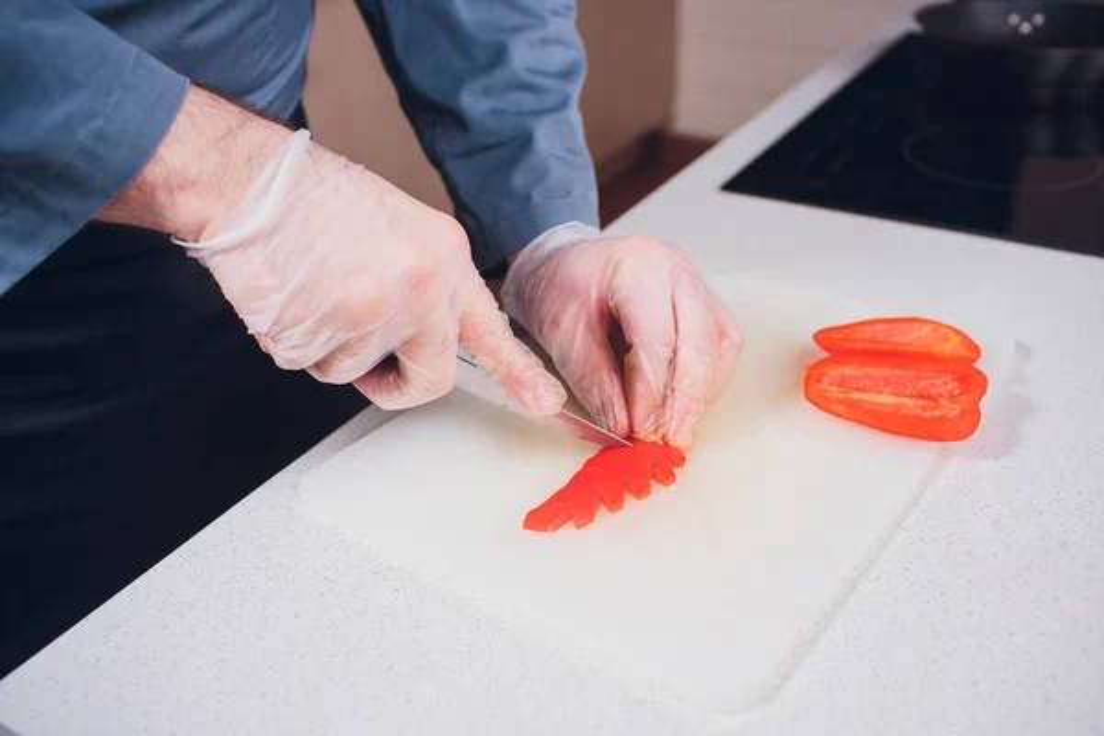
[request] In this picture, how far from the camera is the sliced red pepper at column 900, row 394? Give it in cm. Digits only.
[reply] 78.4
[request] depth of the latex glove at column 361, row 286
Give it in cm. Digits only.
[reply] 70.7
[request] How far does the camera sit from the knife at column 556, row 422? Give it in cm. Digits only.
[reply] 79.8
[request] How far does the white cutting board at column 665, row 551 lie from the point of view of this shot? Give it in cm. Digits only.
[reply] 71.2
